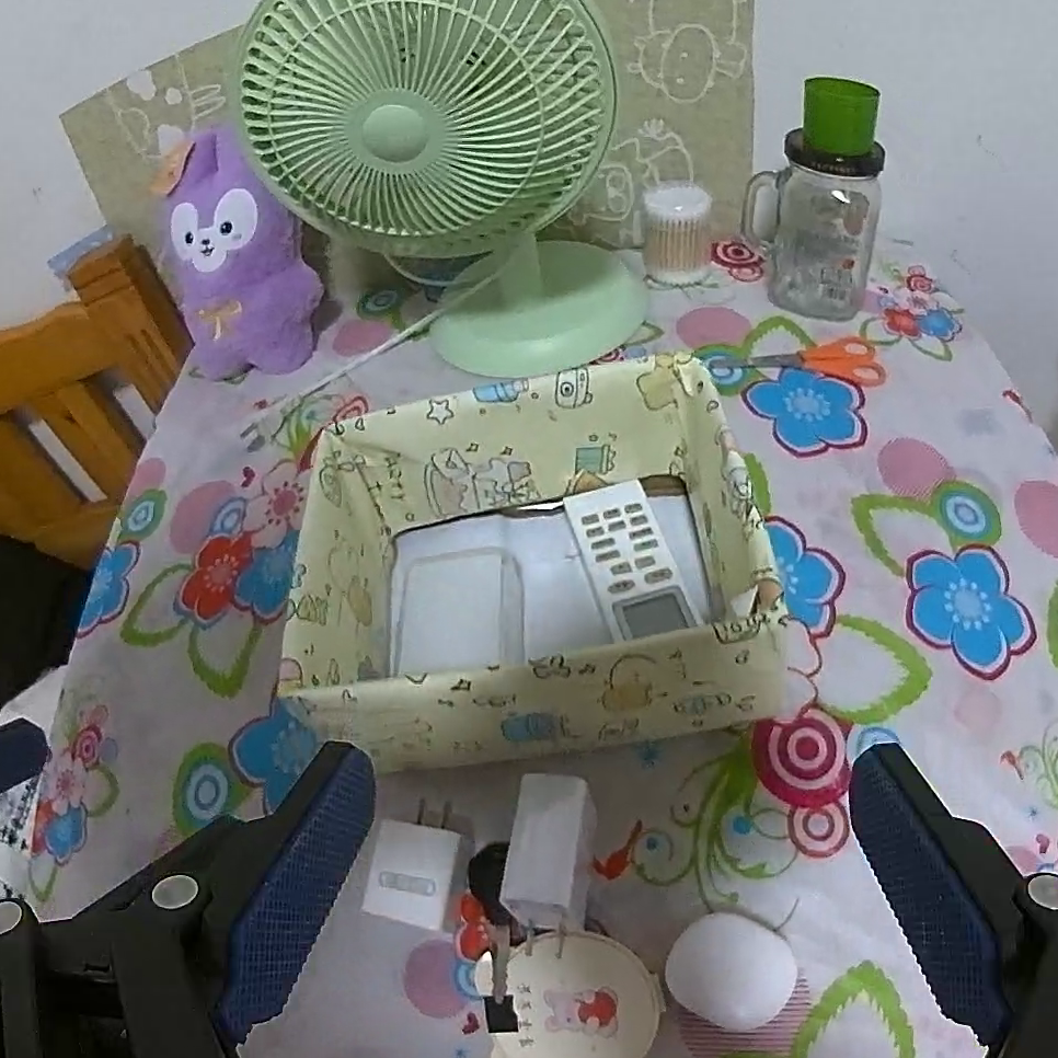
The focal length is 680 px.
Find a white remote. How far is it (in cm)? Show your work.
Location: (636, 584)
Edge pixels: (588, 576), (668, 547)
Span in the image = √((668 − 588)² + (576 − 547)²) = 85 px
Actual span ≈ 4.3 cm
Distance from the camera = focal length × actual span / span in the image = 680 × 4.3 / 85 = 34.4 cm
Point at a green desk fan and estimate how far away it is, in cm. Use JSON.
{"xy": [424, 75], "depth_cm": 24.5}
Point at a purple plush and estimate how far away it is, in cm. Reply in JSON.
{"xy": [246, 292], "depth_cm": 44.5}
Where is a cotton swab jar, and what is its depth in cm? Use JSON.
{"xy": [679, 213], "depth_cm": 46.4}
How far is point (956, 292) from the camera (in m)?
0.62
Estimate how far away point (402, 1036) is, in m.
0.24
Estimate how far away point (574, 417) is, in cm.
32.9
